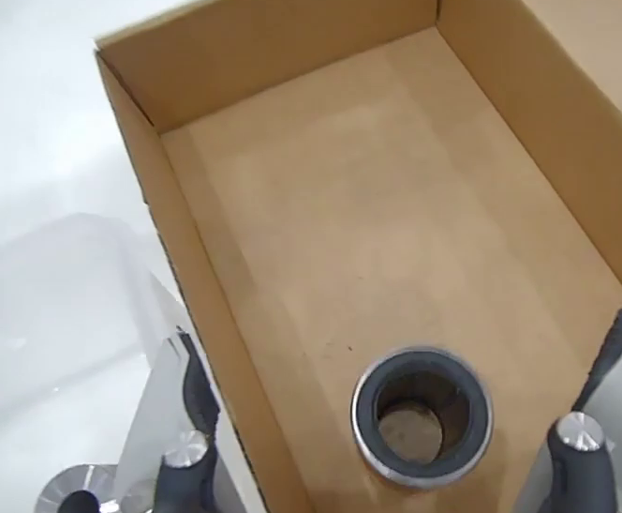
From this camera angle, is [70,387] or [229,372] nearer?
[229,372]

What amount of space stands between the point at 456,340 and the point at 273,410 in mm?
100

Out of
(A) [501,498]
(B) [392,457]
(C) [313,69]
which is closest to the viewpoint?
(B) [392,457]

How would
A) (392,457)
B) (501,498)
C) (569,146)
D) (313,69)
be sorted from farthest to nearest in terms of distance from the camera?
1. (313,69)
2. (569,146)
3. (501,498)
4. (392,457)

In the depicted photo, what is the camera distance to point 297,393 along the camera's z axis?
0.747 ft

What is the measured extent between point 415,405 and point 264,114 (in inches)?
8.07

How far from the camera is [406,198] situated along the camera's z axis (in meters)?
0.265

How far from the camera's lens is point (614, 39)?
0.235m

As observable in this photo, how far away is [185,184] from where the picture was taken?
0.295 metres

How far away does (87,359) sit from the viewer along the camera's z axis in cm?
24.7

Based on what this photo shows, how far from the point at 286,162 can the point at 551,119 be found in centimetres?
15.6

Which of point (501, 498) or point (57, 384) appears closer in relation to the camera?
point (501, 498)

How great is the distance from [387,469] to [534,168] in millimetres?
201

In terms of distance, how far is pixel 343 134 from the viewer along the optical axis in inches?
11.46

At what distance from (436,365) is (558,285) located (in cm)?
11.4

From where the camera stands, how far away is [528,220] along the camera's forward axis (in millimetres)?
244

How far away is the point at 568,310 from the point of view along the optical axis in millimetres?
218

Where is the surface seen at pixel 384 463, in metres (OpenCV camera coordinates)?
(0.023, 0.071, 0.144)

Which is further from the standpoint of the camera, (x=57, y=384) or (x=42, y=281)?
(x=57, y=384)

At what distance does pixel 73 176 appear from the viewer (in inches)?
12.52

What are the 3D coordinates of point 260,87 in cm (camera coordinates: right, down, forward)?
(-3.3, -10.6, 31.3)

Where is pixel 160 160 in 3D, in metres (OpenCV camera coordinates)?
(-0.086, -0.053, 0.284)

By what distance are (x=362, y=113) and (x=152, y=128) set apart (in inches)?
5.08
